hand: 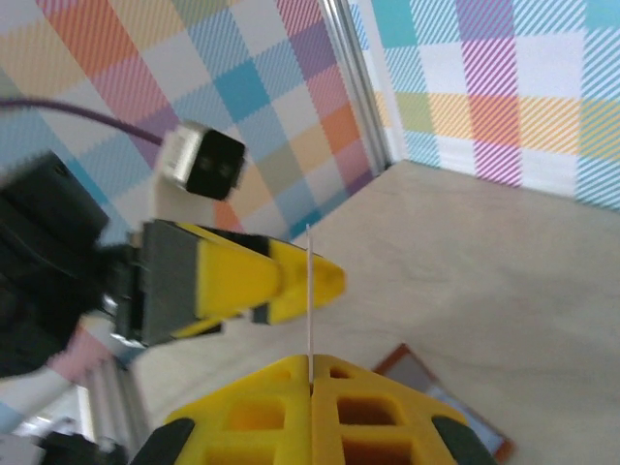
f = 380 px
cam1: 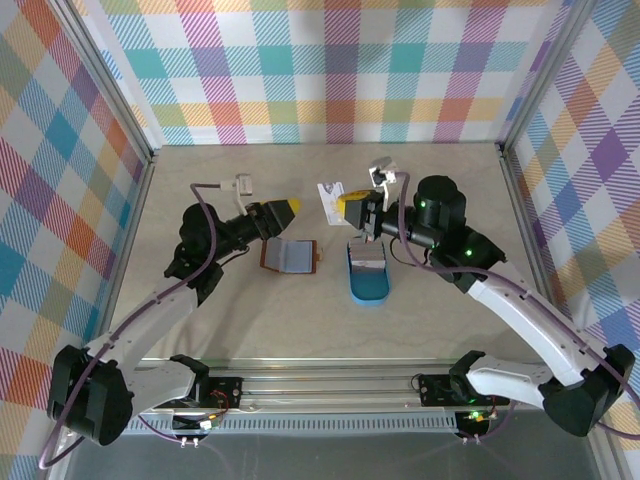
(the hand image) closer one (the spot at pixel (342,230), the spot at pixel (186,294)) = The spot at pixel (186,294)
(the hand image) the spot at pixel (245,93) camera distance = 723 mm
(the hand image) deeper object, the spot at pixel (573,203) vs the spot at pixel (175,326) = The spot at pixel (573,203)
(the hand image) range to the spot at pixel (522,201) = 645 mm
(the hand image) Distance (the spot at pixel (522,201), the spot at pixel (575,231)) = 108 mm
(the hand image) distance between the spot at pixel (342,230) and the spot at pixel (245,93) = 325 mm
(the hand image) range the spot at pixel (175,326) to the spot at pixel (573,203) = 650 mm
